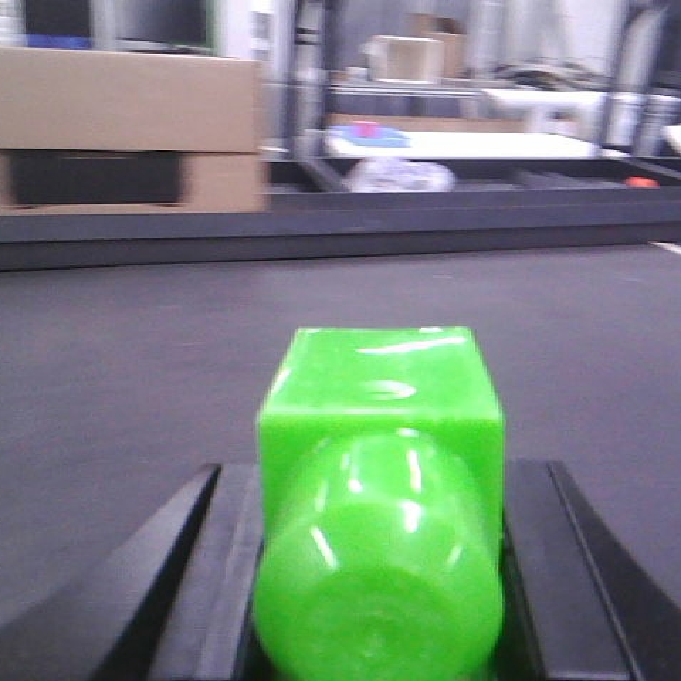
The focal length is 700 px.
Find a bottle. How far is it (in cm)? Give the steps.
Location: (382, 422)
Opposite edges: (265, 503), (502, 505)
Span in the image = sqrt((502 - 265)**2 + (505 - 503)**2) = 237 px
Actual span ~ 3.2 cm
Distance = focal length * actual span / span in the image = 700 * 3.2 / 237 = 9.5 cm
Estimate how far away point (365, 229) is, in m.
1.038
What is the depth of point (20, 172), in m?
0.955
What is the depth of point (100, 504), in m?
0.531
